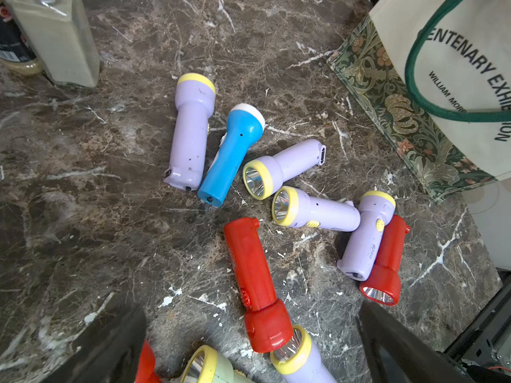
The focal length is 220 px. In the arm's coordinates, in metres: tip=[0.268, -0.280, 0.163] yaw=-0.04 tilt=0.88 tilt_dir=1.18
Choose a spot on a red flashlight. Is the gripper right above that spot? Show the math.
Red flashlight: pixel (266, 318)
Going straight down, the gripper lands at: (196, 292)
Offset right in the image ≈ 0.062 m
Offset up in the image ≈ -0.022 m
Image right, in the arm's axes = (cos(yaw), sin(yaw)) = (cos(-0.04), sin(-0.04)) = (0.999, -0.040)
Image up, in the arm's axes = (-sin(yaw), cos(yaw)) = (0.040, 0.999)
Move = offset right × image right + offset up × image up = 0.062 × (0.999, -0.040) + (-0.022) × (0.040, 0.999) = (0.061, -0.024) m
Goal = tip + move = (0.268, -0.280) + (0.061, -0.024) = (0.329, -0.304) m
Length of the move = √(0.061² + (-0.024)²) = 0.066 m
Lined up (within 0.02 m)? 0.066 ≥ 0.02, so no
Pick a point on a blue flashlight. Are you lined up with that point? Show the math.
Blue flashlight: pixel (245, 119)
Going straight down, the gripper lands at: (196, 292)
Offset right in the image ≈ 0.032 m
Offset up in the image ≈ 0.174 m
Image right, in the arm's axes = (cos(yaw), sin(yaw)) = (cos(-0.04), sin(-0.04)) = (0.999, -0.040)
Image up, in the arm's axes = (-sin(yaw), cos(yaw)) = (0.040, 0.999)
Move = offset right × image right + offset up × image up = 0.032 × (0.999, -0.040) + 0.174 × (0.040, 0.999) = (0.039, 0.173) m
Goal = tip + move = (0.268, -0.280) + (0.039, 0.173) = (0.307, -0.107) m
Length of the move = √(0.039² + 0.173²) = 0.177 m
Lined up (within 0.02 m)? 0.177 ≥ 0.02, so no
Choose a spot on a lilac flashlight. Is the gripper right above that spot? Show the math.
Lilac flashlight: pixel (195, 91)
Going straight down, the gripper lands at: (196, 292)
Offset right in the image ≈ -0.026 m
Offset up in the image ≈ 0.193 m
Image right, in the arm's axes = (cos(yaw), sin(yaw)) = (cos(-0.04), sin(-0.04)) = (0.999, -0.040)
Image up, in the arm's axes = (-sin(yaw), cos(yaw)) = (0.040, 0.999)
Move = offset right × image right + offset up × image up = -0.026 × (0.999, -0.040) + 0.193 × (0.040, 0.999) = (-0.018, 0.194) m
Goal = tip + move = (0.268, -0.280) + (-0.018, 0.194) = (0.250, -0.086) m
Length of the move = √((-0.018)² + 0.194²) = 0.195 m
Lined up (within 0.02 m)? 0.195 ≥ 0.02, so no
